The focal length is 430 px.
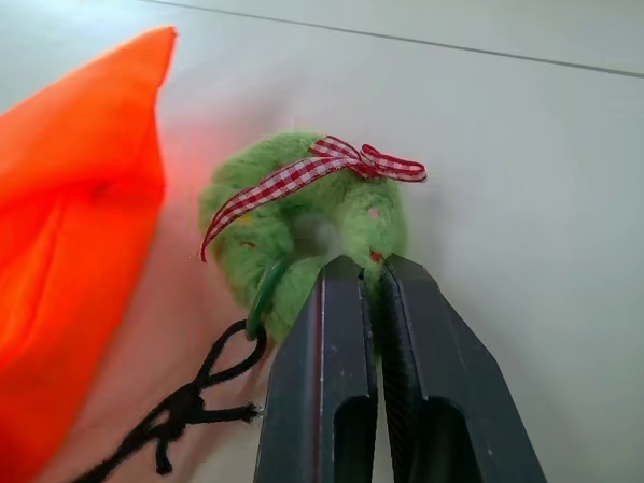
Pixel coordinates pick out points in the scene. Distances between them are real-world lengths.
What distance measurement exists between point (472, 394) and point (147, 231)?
0.12 metres

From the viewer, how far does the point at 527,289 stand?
0.372 feet

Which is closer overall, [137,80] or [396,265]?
[396,265]

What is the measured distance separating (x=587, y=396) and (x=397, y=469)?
0.05 m

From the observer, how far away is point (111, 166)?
0.13 m

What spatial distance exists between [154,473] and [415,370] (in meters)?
0.08

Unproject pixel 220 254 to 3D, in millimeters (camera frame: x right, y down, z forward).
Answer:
(-27, 3, 112)

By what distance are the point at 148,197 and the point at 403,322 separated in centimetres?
10.6

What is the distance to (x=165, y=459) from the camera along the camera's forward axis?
4.08 inches

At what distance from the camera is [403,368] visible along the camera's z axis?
0.214 feet

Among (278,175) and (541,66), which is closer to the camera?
(278,175)

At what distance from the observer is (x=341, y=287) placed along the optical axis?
0.07m

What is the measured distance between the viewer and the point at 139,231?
13.8 centimetres

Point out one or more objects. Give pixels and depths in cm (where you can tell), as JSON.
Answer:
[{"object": "red-and-white checked bow", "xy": [307, 173], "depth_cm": 11.0}, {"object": "black cord", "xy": [193, 399]}, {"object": "fuzzy green ring", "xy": [307, 224]}]

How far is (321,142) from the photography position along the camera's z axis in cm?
11.7

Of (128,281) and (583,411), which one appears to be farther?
(128,281)

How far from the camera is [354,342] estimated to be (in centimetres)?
6.5

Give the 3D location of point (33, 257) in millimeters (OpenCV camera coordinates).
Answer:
(-73, 4, 107)
